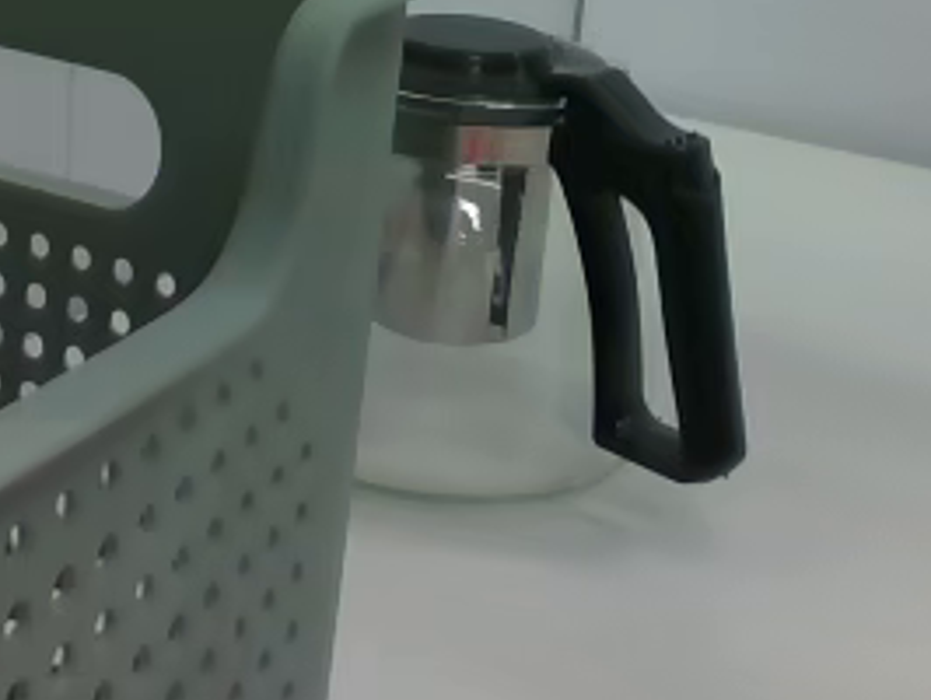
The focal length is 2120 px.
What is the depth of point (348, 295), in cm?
33.2
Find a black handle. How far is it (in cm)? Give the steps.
Position in the image: (614, 152)
Opposite edges: (619, 70), (685, 481)
Apparent size = √((685 - 619)² + (481 - 70)²) = 416 px
True size ≈ 11.0 cm
Depth = focal length × true size / apparent size = 2120 × 11.0 / 416 = 56.1 cm
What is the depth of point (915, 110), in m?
0.957
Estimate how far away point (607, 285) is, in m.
0.573
